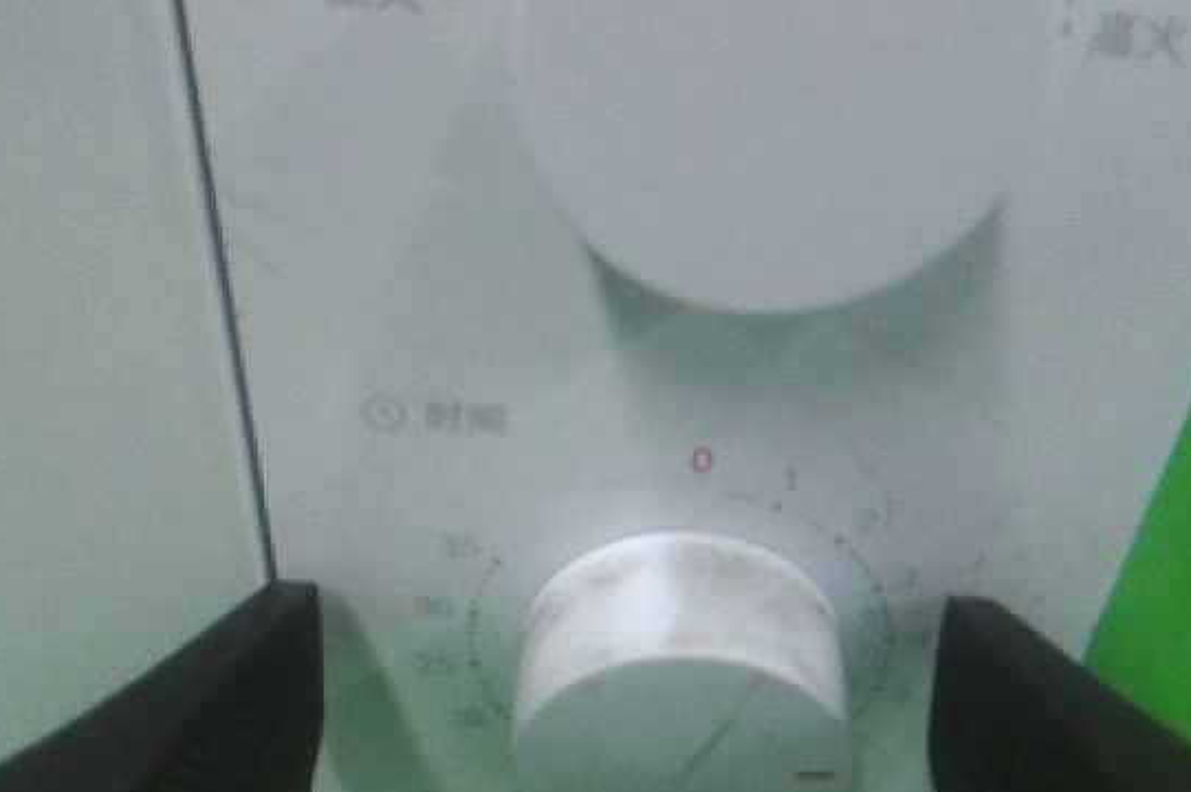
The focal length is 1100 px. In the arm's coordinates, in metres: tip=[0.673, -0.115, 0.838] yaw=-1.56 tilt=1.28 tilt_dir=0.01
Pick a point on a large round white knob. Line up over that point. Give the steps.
Large round white knob: pixel (784, 91)
Going straight down, the gripper lands at: (643, 665)
Gap right in the picture ~ 0.008 m
Gap up in the picture ~ -0.004 m
Picture right, in the arm's axes = (cos(yaw), sin(yaw)) = (cos(-1.56), sin(-1.56)) = (0.011, -1.000)
Picture up, in the arm's axes = (-sin(yaw), cos(yaw)) = (1.000, 0.011)
Move = gap right * picture right + gap up * picture up = 0.008 * (0.011, -1.000) + (-0.004) * (1.000, 0.011) = (-0.004, -0.008) m
Target = tip + move = (0.673, -0.115) + (-0.004, -0.008) = (0.669, -0.123) m
Length of the move = sqrt((-0.004)**2 + (-0.008)**2) = 0.009 m
Lined up already (within 0.02 m)? 0.009 < 0.02, so yes
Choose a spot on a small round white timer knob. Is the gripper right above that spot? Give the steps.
Small round white timer knob: pixel (674, 696)
Going straight down, the gripper lands at: (643, 665)
Gap right in the picture ~ 0.003 m
Gap up in the picture ~ -0.008 m
Picture right, in the arm's axes = (cos(yaw), sin(yaw)) = (cos(-1.56), sin(-1.56)) = (0.011, -1.000)
Picture up, in the arm's axes = (-sin(yaw), cos(yaw)) = (1.000, 0.011)
Move = gap right * picture right + gap up * picture up = 0.003 * (0.011, -1.000) + (-0.008) * (1.000, 0.011) = (-0.008, -0.003) m
Target = tip + move = (0.673, -0.115) + (-0.008, -0.003) = (0.665, -0.118) m
Length of the move = sqrt((-0.008)**2 + (-0.003)**2) = 0.009 m
Lined up (within 0.02 m)? 0.009 < 0.02, so yes
